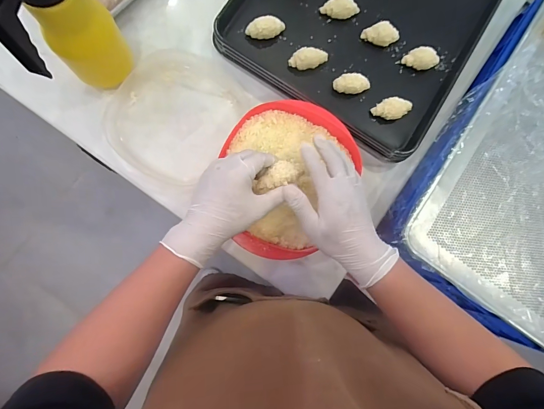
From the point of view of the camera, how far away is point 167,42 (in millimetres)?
600

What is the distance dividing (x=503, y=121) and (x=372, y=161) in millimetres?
231

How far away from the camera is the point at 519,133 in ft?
1.904

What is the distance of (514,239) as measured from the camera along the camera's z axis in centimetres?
54.4

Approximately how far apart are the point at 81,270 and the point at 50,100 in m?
1.157

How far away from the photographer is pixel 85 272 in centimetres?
150.3

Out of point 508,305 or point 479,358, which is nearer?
point 479,358

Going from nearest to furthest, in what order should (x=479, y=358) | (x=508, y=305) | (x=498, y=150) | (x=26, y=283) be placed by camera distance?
(x=479, y=358)
(x=508, y=305)
(x=498, y=150)
(x=26, y=283)

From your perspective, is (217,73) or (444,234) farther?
(217,73)

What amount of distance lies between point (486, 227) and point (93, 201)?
149.3 cm

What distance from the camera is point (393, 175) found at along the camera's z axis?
0.598 m

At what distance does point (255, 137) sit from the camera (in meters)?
0.503

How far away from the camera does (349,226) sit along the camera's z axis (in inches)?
15.49

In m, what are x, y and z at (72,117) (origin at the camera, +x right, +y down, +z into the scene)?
(-0.335, -0.147, 0.564)

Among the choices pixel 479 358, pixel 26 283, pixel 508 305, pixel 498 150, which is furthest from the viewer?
pixel 26 283

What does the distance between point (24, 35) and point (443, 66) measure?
64.4cm

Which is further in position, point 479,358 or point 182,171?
point 182,171

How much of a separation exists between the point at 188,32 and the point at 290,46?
18.6cm

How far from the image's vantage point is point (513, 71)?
565 mm

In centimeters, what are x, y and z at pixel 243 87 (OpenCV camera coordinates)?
(-5.0, -20.7, 58.8)

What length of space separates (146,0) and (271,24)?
0.232 meters

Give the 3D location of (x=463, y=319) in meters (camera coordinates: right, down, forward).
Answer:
(0.225, 0.135, 0.380)

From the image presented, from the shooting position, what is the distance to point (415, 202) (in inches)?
20.21
